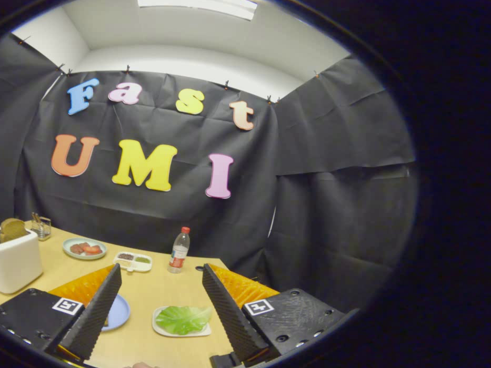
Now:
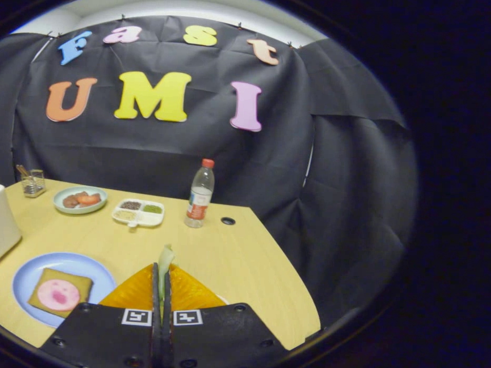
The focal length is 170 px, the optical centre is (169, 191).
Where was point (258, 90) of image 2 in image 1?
[230, 160]
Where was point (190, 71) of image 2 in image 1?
[177, 143]
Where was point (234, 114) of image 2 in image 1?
[209, 185]
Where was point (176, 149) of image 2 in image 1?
[160, 213]
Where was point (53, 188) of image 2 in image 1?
[58, 236]
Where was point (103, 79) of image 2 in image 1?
[105, 141]
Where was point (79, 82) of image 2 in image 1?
[83, 140]
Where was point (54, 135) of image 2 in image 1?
[57, 187]
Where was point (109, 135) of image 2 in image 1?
[106, 197]
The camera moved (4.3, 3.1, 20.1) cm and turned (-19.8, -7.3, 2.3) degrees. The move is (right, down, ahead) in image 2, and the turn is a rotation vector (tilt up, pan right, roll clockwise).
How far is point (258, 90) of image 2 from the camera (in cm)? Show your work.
In image 1: (230, 160)
Lens distortion: too large to triangulate
Estimated depth ≈ 63.3 cm
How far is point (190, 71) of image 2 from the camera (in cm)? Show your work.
In image 1: (177, 143)
Lens distortion: too large to triangulate
Estimated depth ≈ 63.9 cm
